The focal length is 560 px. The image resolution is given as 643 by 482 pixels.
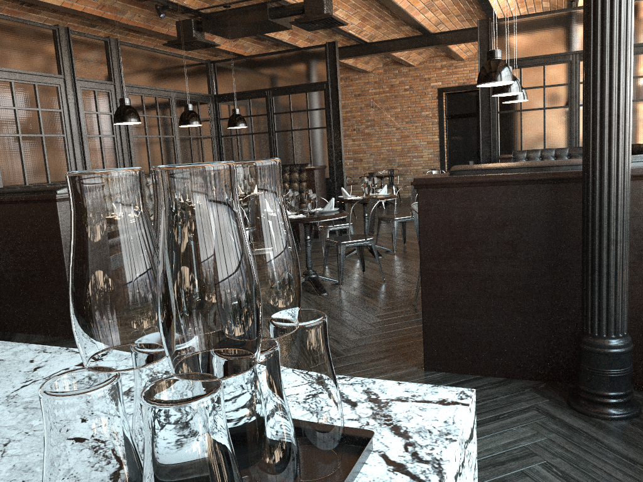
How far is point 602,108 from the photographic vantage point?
2471mm

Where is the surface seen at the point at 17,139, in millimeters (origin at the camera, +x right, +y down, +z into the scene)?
(-3434, -1154, 6298)

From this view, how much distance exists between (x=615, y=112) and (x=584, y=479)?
1.56 m

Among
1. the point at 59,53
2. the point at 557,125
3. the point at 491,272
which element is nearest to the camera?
the point at 491,272

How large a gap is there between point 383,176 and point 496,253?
33.2ft

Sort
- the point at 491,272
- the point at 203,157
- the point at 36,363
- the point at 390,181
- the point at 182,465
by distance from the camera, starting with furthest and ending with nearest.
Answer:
the point at 390,181, the point at 203,157, the point at 491,272, the point at 36,363, the point at 182,465

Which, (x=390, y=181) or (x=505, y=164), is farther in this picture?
(x=390, y=181)

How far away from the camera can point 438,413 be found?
0.89m

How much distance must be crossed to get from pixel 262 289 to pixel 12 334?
485 centimetres

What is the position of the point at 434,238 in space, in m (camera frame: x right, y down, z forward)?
(0.65, -0.01, 3.19)

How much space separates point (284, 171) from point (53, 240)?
5121 mm

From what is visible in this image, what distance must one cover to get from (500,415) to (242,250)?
253cm

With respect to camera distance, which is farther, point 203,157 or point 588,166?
point 203,157

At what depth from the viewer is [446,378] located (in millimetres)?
3219

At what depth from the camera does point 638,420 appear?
2.60m

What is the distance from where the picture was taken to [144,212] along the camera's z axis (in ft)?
1.93

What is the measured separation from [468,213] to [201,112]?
7.35m

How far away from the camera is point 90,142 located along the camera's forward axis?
7.27 m

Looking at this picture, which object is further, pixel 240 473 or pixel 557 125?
pixel 557 125

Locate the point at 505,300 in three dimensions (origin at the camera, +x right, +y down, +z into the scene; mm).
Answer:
(1019, 329, 3090)

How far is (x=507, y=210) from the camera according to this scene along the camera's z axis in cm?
301

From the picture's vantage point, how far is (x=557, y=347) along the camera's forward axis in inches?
119

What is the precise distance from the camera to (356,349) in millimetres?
3776
